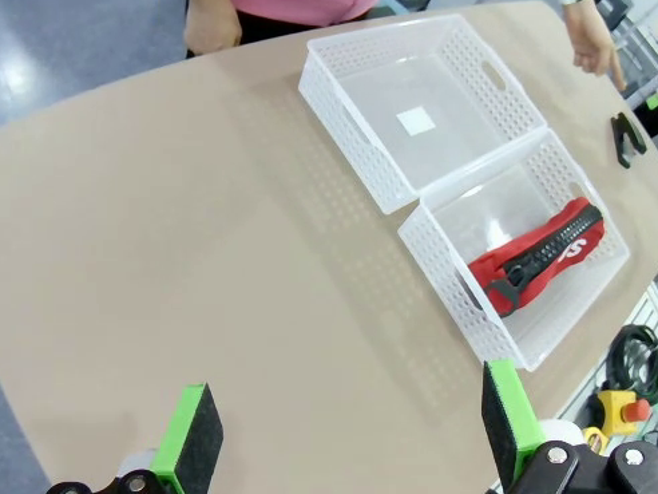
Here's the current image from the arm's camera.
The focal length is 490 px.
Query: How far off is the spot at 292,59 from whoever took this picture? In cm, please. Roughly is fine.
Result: 59
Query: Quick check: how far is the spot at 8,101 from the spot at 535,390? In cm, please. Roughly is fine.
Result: 172
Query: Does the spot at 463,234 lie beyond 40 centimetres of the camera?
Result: Yes
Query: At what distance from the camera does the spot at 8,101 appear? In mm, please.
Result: 1358
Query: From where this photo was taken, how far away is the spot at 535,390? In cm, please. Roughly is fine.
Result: 54
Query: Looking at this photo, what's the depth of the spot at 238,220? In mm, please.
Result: 485
